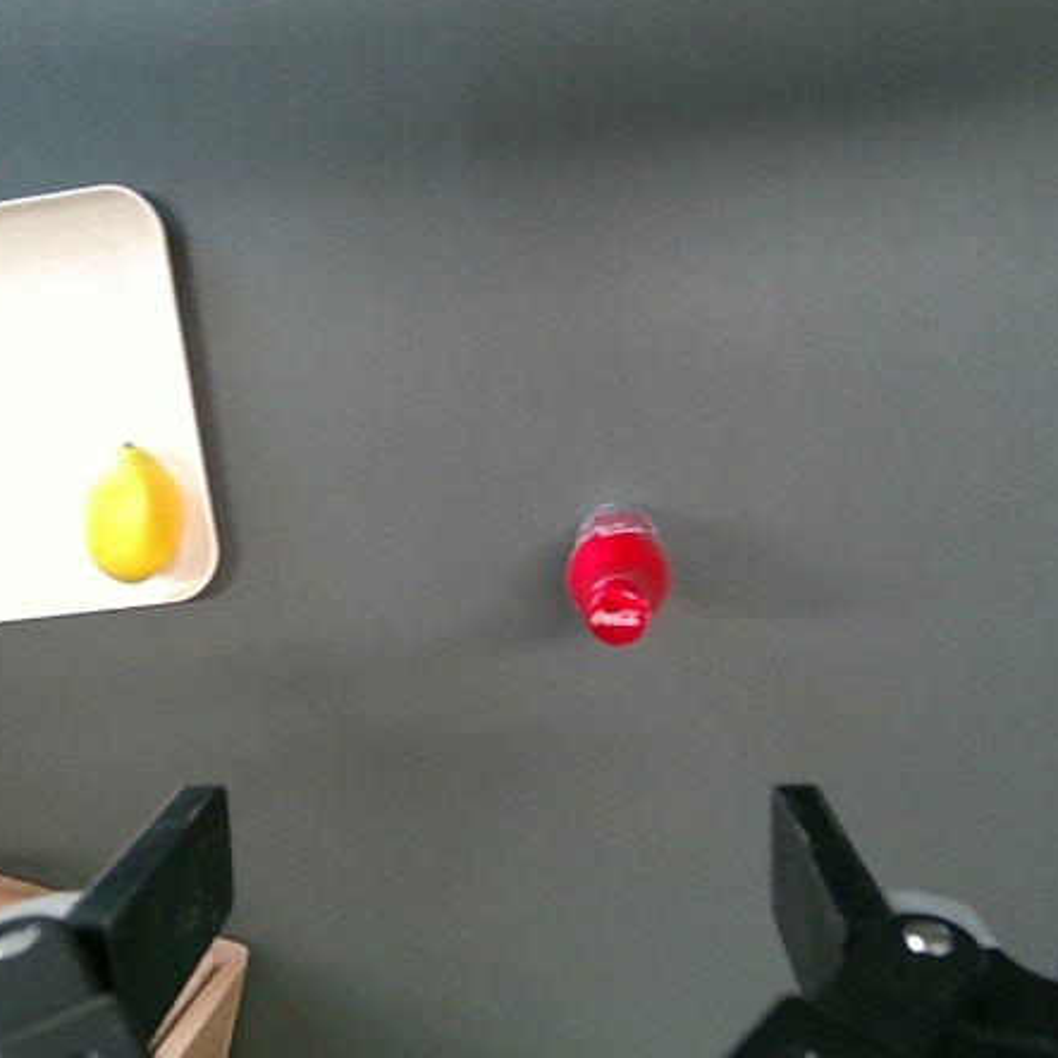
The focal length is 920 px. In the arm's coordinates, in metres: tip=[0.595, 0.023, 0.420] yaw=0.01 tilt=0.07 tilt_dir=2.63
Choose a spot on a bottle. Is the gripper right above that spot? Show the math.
Bottle: at (619, 569)
Going straight down, the gripper lands at: (576, 505)
Gap right in the image ≈ 0.025 m
Gap up in the image ≈ -0.011 m
Image right, in the arm's axes = (cos(yaw), sin(yaw)) = (cos(0.01), sin(0.01)) = (1.000, 0.010)
Image up, in the arm's axes = (-sin(yaw), cos(yaw)) = (-0.010, 1.000)
Move = gap right × image right + gap up × image up = 0.025 × (1.000, 0.010) + (-0.011) × (-0.010, 1.000) = (0.025, -0.011) m
Target = tip + move = (0.595, 0.023) + (0.025, -0.011) = (0.620, 0.012) m
Distance to move = √(0.025² + (-0.011)²) = 0.027 m
Lined up (within 0.02 m)? 0.027 ≥ 0.02, so no
